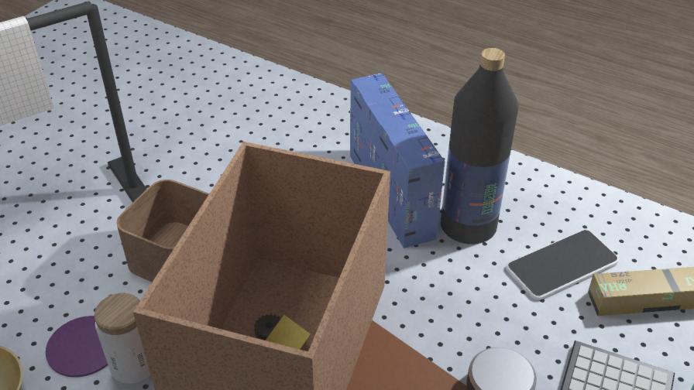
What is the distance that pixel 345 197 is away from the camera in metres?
1.07

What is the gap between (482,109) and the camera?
1074mm

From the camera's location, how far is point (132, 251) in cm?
114.9

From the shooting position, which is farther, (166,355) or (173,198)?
(173,198)

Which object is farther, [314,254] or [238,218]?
[314,254]

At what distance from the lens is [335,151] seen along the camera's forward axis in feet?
4.58

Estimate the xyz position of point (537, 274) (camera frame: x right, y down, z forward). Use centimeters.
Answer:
(27.7, 11.5, 117.9)

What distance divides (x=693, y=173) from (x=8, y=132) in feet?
6.52

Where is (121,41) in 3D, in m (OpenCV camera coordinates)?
(-0.460, -0.313, 1.654)

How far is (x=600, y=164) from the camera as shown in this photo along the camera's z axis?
8.346 feet

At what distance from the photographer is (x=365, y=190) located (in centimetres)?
104.9

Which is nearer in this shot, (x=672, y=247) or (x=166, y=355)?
(x=166, y=355)

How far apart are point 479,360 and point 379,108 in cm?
40.7

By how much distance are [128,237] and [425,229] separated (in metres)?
0.43

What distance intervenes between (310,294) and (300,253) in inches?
2.40

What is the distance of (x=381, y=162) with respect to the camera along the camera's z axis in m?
1.23

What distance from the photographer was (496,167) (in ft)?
3.73
